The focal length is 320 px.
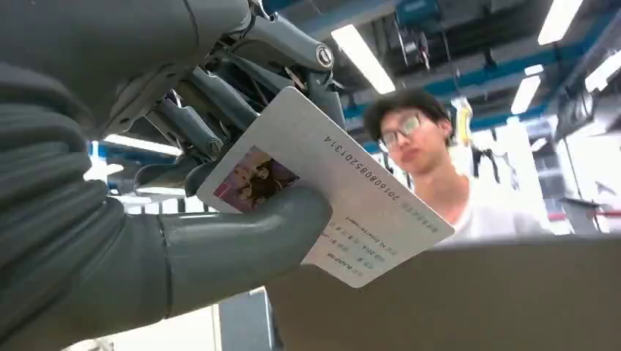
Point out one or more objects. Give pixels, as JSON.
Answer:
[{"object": "white card", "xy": [329, 186]}]

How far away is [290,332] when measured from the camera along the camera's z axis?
0.263 metres

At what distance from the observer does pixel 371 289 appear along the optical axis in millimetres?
233
